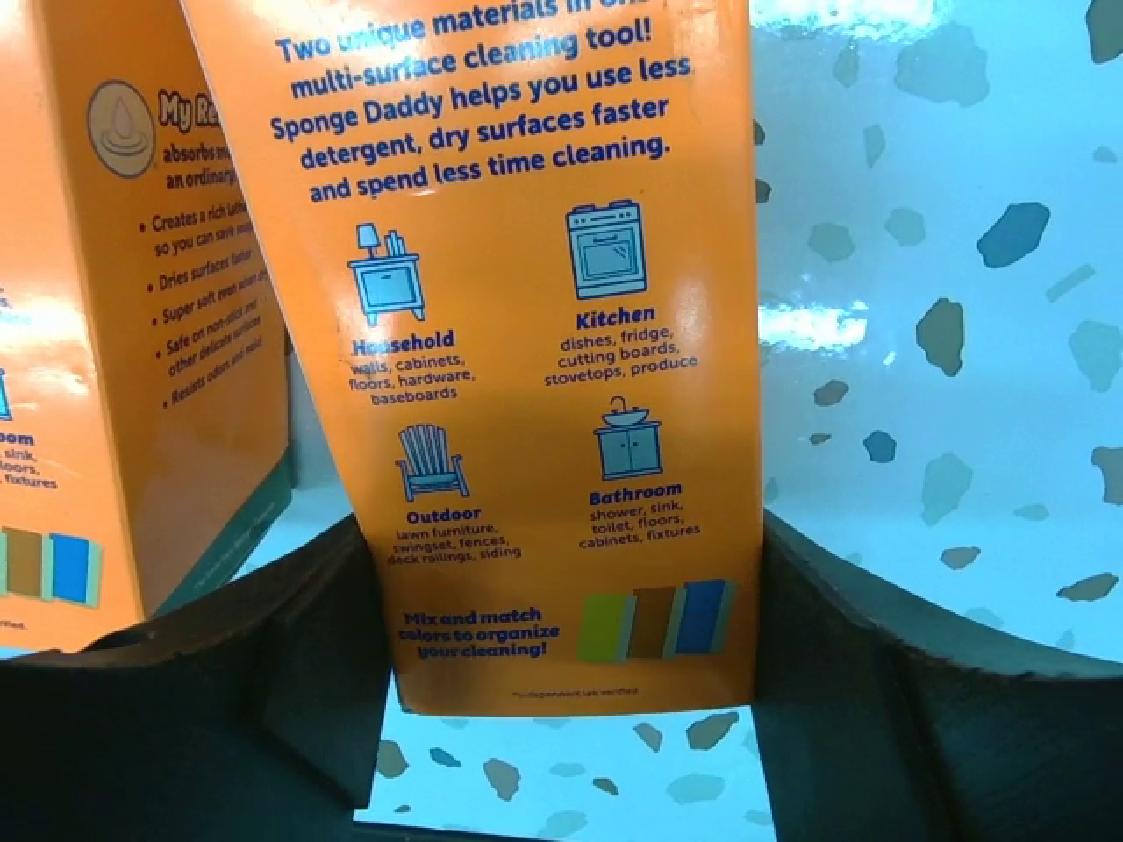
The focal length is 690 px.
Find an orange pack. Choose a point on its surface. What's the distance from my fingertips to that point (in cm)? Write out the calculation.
Where the fingertips would meet: pixel (569, 514), depth: about 14.9 cm
Orange pack: pixel (500, 188), depth: about 8.8 cm
Forward = object depth - fingertip depth = 8.8 - 14.9 = -6.1 cm
Right of the fingertips: about -0.8 cm
Down from the fingertips: about -4.9 cm
Total distance = sqrt(forward^2 + right^2 + down^2) = sqrt((-6.1)^2 + (-0.8)^2 + (-4.9)^2) = 7.9 cm
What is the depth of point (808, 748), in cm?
9.8
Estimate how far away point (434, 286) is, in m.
0.09
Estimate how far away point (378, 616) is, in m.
0.12
